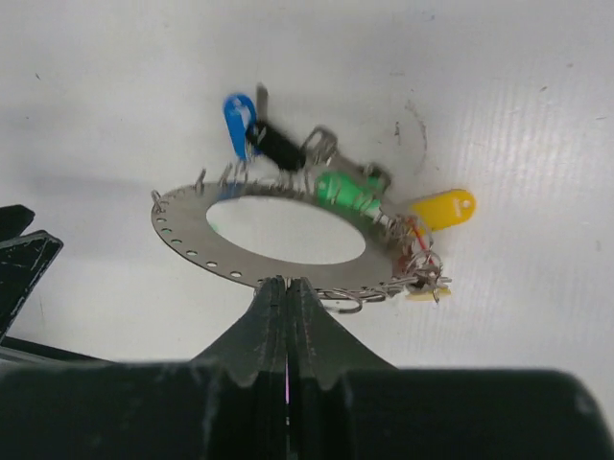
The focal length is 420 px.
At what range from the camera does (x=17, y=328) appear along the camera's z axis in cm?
43.6

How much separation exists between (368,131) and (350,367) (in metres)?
0.230

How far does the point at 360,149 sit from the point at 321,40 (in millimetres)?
76

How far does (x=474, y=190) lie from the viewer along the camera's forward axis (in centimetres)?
27.4

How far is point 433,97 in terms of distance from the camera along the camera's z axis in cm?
26.5

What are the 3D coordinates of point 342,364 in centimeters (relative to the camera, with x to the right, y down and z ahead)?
(0.6, 2.4, 7.4)

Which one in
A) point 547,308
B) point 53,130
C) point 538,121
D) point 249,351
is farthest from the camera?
point 53,130

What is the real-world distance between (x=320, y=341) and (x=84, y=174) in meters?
0.344

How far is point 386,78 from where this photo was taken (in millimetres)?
270

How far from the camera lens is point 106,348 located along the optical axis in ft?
1.332

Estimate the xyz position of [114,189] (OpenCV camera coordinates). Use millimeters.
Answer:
(-167, -35, 352)

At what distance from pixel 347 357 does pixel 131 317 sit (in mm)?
359

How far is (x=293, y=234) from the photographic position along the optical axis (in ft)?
1.037

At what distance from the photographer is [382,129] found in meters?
0.279

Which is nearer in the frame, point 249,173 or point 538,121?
point 538,121

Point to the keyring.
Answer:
(182,228)

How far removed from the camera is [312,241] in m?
0.313

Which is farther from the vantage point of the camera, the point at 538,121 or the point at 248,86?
the point at 248,86
